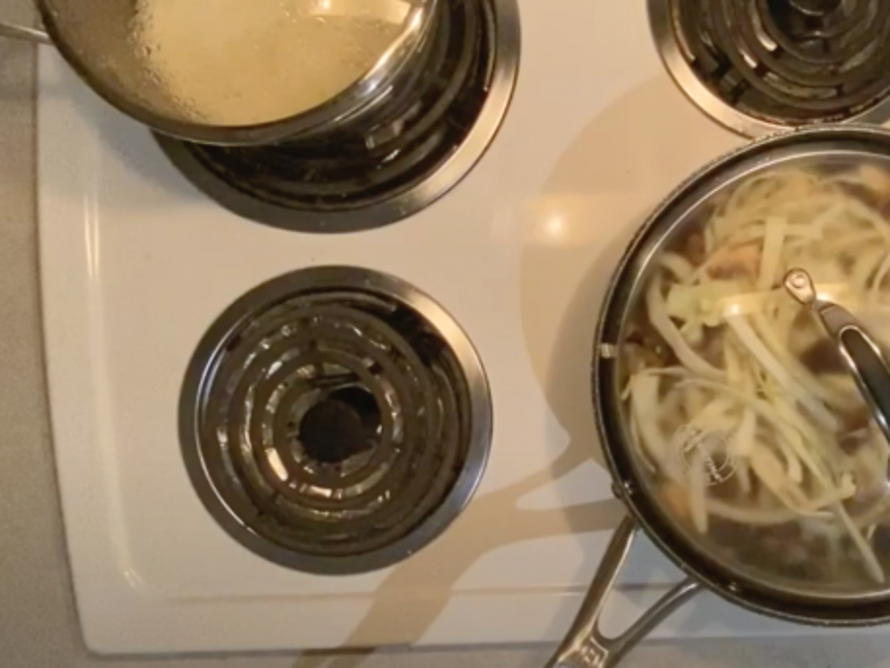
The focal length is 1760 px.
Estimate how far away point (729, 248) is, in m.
1.030
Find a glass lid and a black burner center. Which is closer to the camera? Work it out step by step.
Glass lid: pixel (840, 371), depth ≈ 100.7 cm
Black burner center: pixel (341, 425), depth ≈ 115.3 cm
Compare the depths: 100.7 < 115.3
Closer: glass lid
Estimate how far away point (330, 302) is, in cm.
116.3
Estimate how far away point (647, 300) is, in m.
1.035
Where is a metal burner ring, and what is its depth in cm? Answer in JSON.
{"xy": [335, 419], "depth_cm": 115.3}
